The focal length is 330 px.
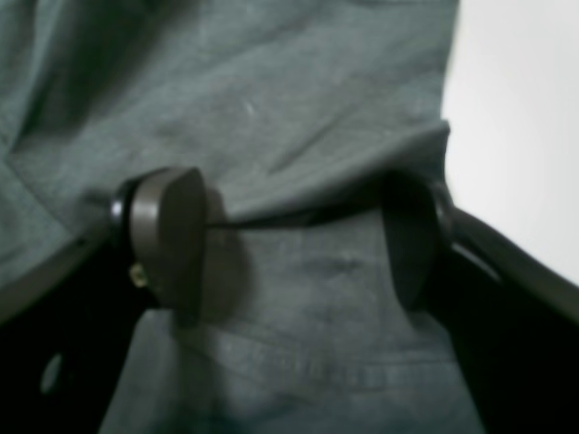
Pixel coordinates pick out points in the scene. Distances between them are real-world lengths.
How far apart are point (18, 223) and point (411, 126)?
0.137 metres

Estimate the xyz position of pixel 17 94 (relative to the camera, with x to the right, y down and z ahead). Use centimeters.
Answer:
(-9.4, -4.2, 11.2)

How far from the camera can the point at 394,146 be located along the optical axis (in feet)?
0.343

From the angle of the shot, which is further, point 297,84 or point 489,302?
point 297,84

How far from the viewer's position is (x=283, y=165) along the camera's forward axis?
11.0 centimetres

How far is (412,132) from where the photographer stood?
4.17 inches

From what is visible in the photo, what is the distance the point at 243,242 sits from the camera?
0.352ft

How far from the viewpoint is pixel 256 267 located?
106 mm

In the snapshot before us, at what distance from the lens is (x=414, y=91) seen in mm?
109

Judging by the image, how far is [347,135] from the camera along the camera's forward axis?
0.109 metres

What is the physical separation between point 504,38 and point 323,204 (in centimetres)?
10.1

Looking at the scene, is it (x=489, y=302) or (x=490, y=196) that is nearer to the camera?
(x=489, y=302)

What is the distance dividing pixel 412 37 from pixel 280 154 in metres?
0.060

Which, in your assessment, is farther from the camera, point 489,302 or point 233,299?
point 233,299

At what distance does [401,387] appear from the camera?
0.099 meters

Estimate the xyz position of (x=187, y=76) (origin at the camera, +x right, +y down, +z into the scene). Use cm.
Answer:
(-3.6, -4.9, 11.5)

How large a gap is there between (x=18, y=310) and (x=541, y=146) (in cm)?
16.6

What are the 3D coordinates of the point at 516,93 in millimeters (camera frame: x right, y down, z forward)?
(88, -48, 129)

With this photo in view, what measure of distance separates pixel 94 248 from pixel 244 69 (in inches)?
3.07

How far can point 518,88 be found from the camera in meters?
0.129

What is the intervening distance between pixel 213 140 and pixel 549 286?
0.322 ft
